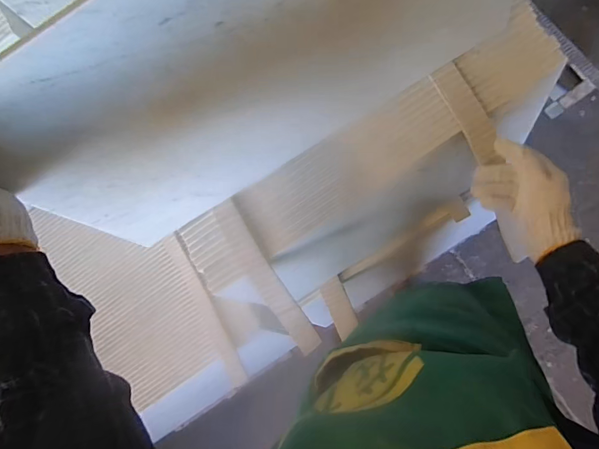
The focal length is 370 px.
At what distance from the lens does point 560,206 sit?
394 millimetres

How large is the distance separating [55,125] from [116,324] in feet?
2.12

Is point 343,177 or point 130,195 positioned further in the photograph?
point 343,177

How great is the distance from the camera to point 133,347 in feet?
2.93

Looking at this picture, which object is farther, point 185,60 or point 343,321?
point 343,321

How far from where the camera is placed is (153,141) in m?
0.42

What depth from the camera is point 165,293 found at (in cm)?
90.5

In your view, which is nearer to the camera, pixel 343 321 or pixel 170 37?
pixel 170 37

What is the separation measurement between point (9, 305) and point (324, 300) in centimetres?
61.0

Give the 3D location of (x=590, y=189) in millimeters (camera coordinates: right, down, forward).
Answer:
(957, -115, 1155)

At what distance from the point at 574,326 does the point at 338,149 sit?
358 mm

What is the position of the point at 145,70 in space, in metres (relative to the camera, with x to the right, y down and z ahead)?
(-0.140, -0.140, 0.339)

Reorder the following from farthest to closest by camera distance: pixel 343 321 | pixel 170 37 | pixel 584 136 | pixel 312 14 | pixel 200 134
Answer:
pixel 584 136 > pixel 343 321 > pixel 200 134 > pixel 312 14 > pixel 170 37

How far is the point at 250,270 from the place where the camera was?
552mm

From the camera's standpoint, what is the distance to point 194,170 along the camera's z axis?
1.537ft

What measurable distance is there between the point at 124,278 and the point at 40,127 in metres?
0.62

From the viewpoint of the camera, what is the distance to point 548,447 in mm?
183

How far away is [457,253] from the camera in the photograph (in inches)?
46.63

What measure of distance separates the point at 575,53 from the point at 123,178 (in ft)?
4.04

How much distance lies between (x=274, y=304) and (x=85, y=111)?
344 mm

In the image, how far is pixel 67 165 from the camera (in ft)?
1.28

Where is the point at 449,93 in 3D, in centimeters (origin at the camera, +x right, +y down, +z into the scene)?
(21.2, -18.4, 50.4)

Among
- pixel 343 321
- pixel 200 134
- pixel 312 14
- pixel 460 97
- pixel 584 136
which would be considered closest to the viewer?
pixel 312 14
